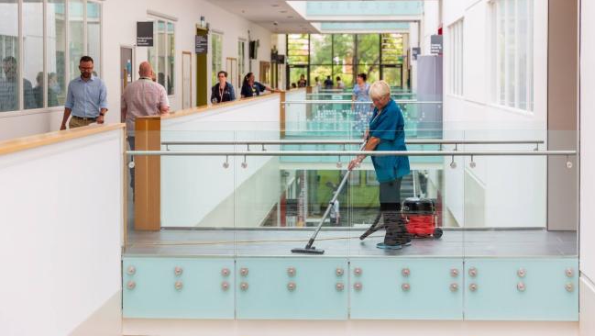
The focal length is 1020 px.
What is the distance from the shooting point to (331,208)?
9.17 metres

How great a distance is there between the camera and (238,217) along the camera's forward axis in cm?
927

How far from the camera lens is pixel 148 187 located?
30.6 feet

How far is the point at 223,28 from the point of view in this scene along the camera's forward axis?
33.6m

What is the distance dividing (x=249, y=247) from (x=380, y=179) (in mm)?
1332

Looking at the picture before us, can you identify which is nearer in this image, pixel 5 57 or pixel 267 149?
pixel 267 149

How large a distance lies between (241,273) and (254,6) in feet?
82.0

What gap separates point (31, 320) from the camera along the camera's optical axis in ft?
21.6

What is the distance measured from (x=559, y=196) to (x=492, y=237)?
700mm

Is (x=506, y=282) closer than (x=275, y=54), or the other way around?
(x=506, y=282)

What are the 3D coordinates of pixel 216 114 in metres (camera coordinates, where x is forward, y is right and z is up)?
(15.24, -1.20, 0.80)

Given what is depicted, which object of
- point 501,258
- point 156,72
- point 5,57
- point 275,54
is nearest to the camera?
point 501,258

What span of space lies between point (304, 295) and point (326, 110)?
14371 millimetres

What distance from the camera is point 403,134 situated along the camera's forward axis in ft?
30.5

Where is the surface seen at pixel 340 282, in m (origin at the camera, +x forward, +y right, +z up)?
(9.25, 0.39, -1.03)

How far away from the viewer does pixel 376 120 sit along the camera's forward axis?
930 centimetres

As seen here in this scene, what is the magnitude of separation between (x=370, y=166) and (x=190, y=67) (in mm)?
18384

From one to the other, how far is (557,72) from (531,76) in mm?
2602

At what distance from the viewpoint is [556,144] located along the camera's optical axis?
9.25m

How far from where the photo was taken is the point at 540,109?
12105 mm

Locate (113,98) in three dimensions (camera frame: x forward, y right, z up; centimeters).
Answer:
(1869, -337, 126)

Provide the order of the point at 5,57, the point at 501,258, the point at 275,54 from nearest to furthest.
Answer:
the point at 501,258 < the point at 5,57 < the point at 275,54

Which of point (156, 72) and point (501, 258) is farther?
point (156, 72)
